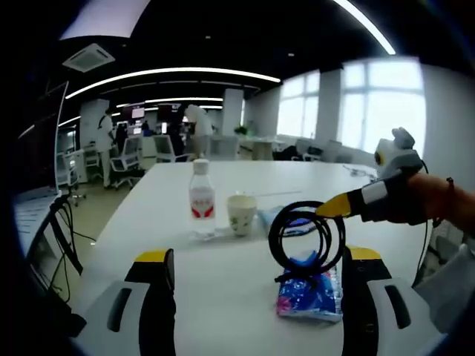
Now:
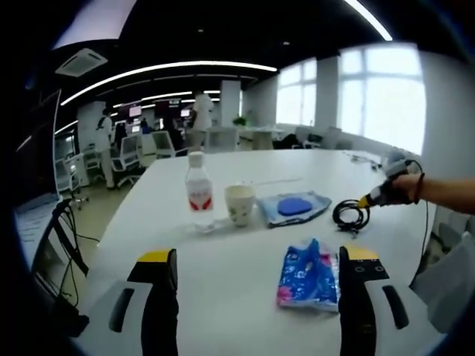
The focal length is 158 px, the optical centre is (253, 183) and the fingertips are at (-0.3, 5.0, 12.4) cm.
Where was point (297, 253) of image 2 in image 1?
[297, 264]
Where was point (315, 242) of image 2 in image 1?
[315, 253]
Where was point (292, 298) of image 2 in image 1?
[291, 308]
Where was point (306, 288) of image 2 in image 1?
[306, 298]
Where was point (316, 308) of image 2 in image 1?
[316, 317]
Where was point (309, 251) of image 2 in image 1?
[309, 263]
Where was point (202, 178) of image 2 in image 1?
[205, 186]
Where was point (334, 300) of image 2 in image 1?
[333, 311]
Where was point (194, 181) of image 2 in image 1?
[197, 188]
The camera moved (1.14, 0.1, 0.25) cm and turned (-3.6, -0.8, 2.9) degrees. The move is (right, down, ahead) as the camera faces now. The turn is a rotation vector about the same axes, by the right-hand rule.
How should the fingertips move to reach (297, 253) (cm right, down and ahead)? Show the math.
Same point in image 1: (297, 264)
Lens distortion: too large to triangulate
Estimated depth ~ 27.3 cm
Right of the camera ~ 8.3 cm
Down from the camera ~ 13.4 cm
From the fingertips = (right, down, depth) - fingertips = (8.3, 13.4, 27.3) - (-0.3, 5.0, 12.4) = (8.6, 8.4, 14.9) cm
Would closing now pinch that exact spot? no
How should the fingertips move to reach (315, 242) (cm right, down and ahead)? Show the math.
Same point in image 1: (315, 253)
Lens distortion: too large to triangulate
Estimated depth ~ 25.9 cm
Right of the camera ~ 11.3 cm
Down from the camera ~ 10.8 cm
From the fingertips = (right, down, depth) - fingertips = (11.3, 10.8, 25.9) - (-0.3, 5.0, 12.4) = (11.6, 5.8, 13.5) cm
Would closing now pinch that exact spot? no
